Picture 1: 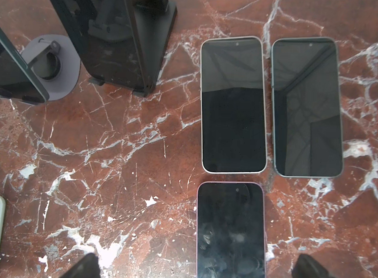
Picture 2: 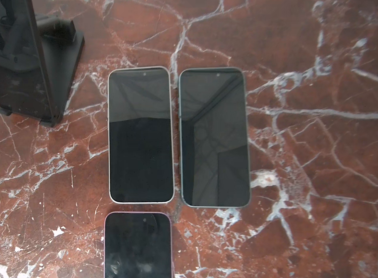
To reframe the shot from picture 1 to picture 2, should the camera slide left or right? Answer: Right.
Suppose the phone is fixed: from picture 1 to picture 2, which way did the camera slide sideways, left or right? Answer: Right.
